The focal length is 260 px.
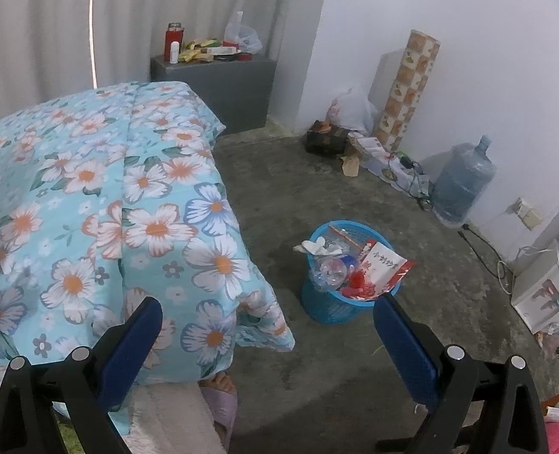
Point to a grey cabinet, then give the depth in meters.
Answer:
(218, 85), 1.037 meters

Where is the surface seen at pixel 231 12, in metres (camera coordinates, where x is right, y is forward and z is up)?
(-0.240, 1.053, 1.169)

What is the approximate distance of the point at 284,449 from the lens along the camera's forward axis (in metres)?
0.46

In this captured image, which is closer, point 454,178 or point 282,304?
point 282,304

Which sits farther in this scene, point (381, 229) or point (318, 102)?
point (318, 102)

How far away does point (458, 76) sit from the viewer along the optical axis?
0.97m

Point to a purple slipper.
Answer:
(222, 396)

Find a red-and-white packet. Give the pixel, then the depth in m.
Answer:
(383, 264), 0.638 m

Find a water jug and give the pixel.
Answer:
(464, 180)

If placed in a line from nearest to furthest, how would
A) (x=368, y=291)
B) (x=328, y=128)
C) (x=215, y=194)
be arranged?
(x=215, y=194) → (x=368, y=291) → (x=328, y=128)

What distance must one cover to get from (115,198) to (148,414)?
224 millimetres

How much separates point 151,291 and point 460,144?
4.627 ft

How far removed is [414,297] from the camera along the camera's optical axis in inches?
32.42

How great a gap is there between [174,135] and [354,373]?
2.336 ft

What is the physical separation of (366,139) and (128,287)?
136.6 centimetres

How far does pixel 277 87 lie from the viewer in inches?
53.31

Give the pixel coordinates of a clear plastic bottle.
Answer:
[330,270]

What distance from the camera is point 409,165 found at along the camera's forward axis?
49.40 inches

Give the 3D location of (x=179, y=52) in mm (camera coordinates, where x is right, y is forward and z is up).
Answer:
(-435, 918, 783)

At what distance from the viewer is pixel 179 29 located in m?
0.87

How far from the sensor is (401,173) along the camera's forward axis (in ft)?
3.93

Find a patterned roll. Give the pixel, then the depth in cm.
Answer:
(409, 89), 108.8 cm

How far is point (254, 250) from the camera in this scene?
0.85 meters
